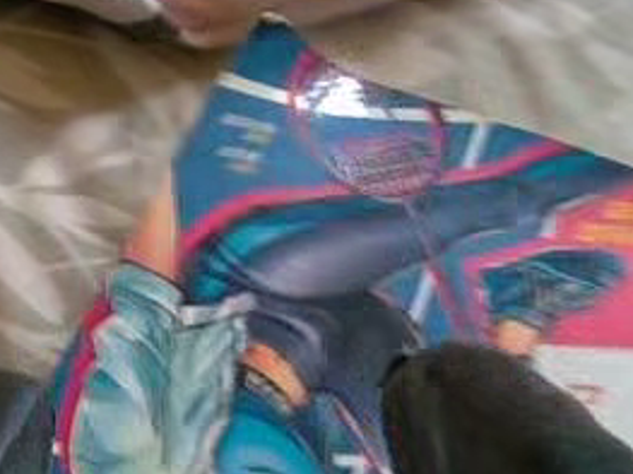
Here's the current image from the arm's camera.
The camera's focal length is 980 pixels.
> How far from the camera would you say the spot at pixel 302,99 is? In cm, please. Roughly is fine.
25 cm.
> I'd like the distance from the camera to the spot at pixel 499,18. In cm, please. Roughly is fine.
29 cm.
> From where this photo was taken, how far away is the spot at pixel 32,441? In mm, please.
90 mm.
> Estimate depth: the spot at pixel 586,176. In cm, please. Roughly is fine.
25 cm.
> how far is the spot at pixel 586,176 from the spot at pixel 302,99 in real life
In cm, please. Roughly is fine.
7 cm.
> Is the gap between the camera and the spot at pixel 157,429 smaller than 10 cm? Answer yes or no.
No.
